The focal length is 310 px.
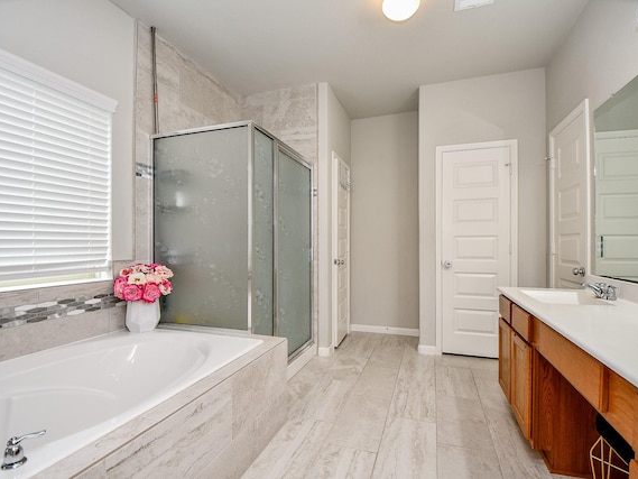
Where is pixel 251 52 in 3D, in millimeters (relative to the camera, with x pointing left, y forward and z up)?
(561, 2551, 1563)

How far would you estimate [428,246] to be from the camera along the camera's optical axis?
3.07 m

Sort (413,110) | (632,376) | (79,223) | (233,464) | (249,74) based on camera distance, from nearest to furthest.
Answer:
(632,376)
(233,464)
(79,223)
(249,74)
(413,110)

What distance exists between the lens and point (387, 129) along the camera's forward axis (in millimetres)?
3857

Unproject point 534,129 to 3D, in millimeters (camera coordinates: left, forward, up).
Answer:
(-1973, 2799, 1008)

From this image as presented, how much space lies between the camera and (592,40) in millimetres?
1949

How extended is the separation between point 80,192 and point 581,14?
342cm

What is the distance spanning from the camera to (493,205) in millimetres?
2897

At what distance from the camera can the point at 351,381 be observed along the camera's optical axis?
2.46 meters

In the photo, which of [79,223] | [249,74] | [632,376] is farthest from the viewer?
[249,74]

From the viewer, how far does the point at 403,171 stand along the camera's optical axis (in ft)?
12.5

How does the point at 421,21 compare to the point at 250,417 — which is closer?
the point at 250,417

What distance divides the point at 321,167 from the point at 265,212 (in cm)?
105

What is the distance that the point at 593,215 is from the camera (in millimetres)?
1880

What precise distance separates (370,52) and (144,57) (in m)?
1.73

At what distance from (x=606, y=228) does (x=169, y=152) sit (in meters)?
2.78

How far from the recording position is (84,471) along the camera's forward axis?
78 centimetres

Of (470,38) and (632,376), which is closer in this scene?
(632,376)

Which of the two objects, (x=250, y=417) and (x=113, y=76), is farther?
(x=113, y=76)

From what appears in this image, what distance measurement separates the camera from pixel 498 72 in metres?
2.84

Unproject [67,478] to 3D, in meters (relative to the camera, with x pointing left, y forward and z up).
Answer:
(0.61, 0.75, -0.58)

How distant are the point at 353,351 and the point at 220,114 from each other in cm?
272

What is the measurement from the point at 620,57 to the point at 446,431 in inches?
90.4
